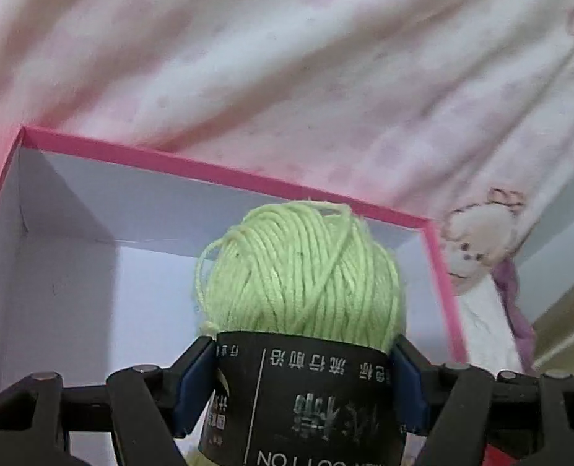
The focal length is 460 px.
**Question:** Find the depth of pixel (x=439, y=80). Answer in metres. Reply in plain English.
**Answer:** The camera sees pixel (x=439, y=80) at a depth of 0.287 metres.

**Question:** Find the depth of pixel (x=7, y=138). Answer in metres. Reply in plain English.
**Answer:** The camera sees pixel (x=7, y=138) at a depth of 0.218 metres.

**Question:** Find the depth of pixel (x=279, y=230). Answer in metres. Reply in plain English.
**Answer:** The camera sees pixel (x=279, y=230) at a depth of 0.151 metres.

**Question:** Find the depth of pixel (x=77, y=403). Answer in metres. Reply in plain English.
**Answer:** The camera sees pixel (x=77, y=403) at a depth of 0.087 metres.

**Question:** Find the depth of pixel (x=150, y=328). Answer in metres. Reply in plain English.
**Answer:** The camera sees pixel (x=150, y=328) at a depth of 0.300 metres.

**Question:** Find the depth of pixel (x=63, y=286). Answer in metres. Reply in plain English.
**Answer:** The camera sees pixel (x=63, y=286) at a depth of 0.285 metres.

